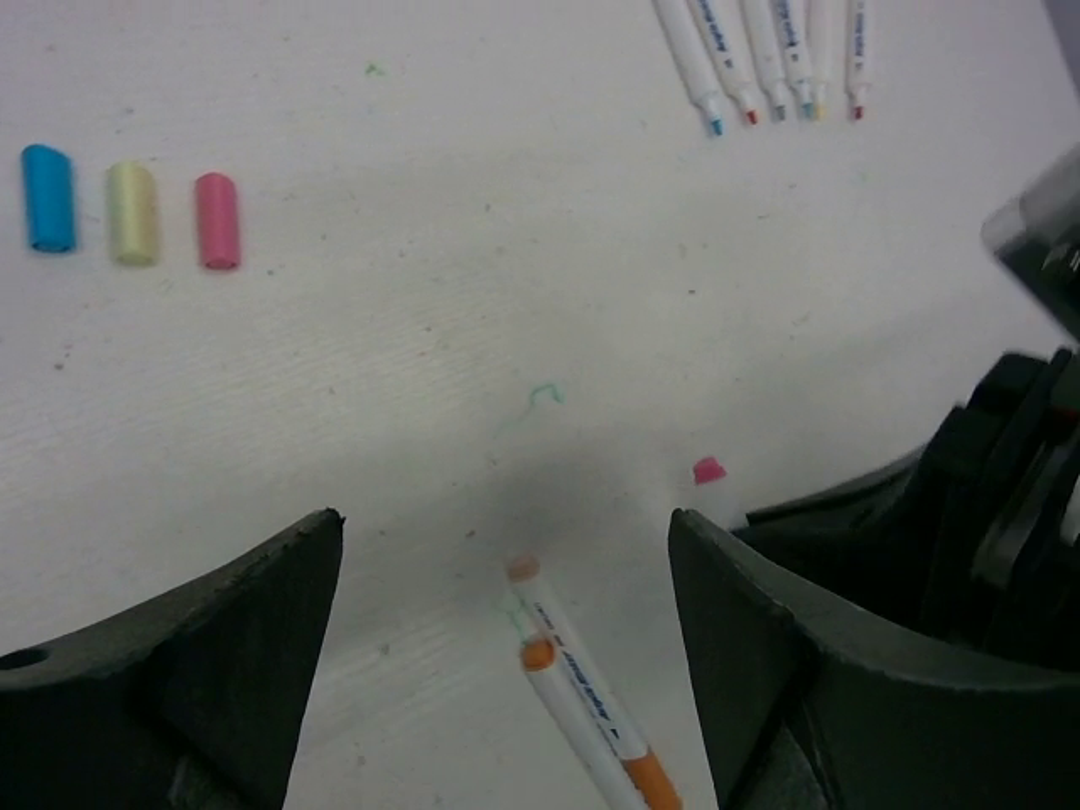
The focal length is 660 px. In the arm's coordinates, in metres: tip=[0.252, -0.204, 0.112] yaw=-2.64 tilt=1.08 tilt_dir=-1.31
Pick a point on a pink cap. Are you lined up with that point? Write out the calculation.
Pink cap: pixel (215, 193)
Spot straight below the gripper: (407, 523)
Offset right in the image ≈ -0.073 m
Offset up in the image ≈ 0.110 m
Image right, in the arm's axes = (cos(yaw), sin(yaw)) = (cos(-2.64), sin(-2.64)) = (-0.877, -0.481)
Image up, in the arm's axes = (-sin(yaw), cos(yaw)) = (0.481, -0.877)
Move = offset right * image right + offset up * image up = -0.073 * (-0.877, -0.481) + 0.110 * (0.481, -0.877) = (0.117, -0.061) m
Goal = tip + move = (0.252, -0.204) + (0.117, -0.061) = (0.369, -0.265) m
Distance to move = sqrt(0.117^2 + (-0.061)^2) = 0.132 m
Lined up (within 0.02 m)? 0.132 >= 0.02, so no
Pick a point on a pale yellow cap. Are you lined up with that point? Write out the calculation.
Pale yellow cap: pixel (132, 194)
Spot straight below the gripper: (407, 523)
Offset right in the image ≈ -0.097 m
Offset up in the image ≈ 0.104 m
Image right, in the arm's axes = (cos(yaw), sin(yaw)) = (cos(-2.64), sin(-2.64)) = (-0.877, -0.481)
Image up, in the arm's axes = (-sin(yaw), cos(yaw)) = (0.481, -0.877)
Move = offset right * image right + offset up * image up = -0.097 * (-0.877, -0.481) + 0.104 * (0.481, -0.877) = (0.135, -0.045) m
Goal = tip + move = (0.252, -0.204) + (0.135, -0.045) = (0.387, -0.249) m
Distance to move = sqrt(0.135^2 + (-0.045)^2) = 0.142 m
Lined up (within 0.02 m)? 0.142 >= 0.02, so no
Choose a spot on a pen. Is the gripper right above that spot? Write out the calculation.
Pen: pixel (684, 41)
Spot straight below the gripper: (407, 523)
Offset right in the image ≈ 0.129 m
Offset up in the image ≈ 0.244 m
Image right, in the arm's axes = (cos(yaw), sin(yaw)) = (cos(-2.64), sin(-2.64)) = (-0.877, -0.481)
Image up, in the arm's axes = (-sin(yaw), cos(yaw)) = (0.481, -0.877)
Move = offset right * image right + offset up * image up = 0.129 * (-0.877, -0.481) + 0.244 * (0.481, -0.877) = (0.004, -0.276) m
Goal = tip + move = (0.252, -0.204) + (0.004, -0.276) = (0.256, -0.480) m
Distance to move = sqrt(0.004^2 + (-0.276)^2) = 0.276 m
Lined up (within 0.02 m)? 0.276 >= 0.02, so no
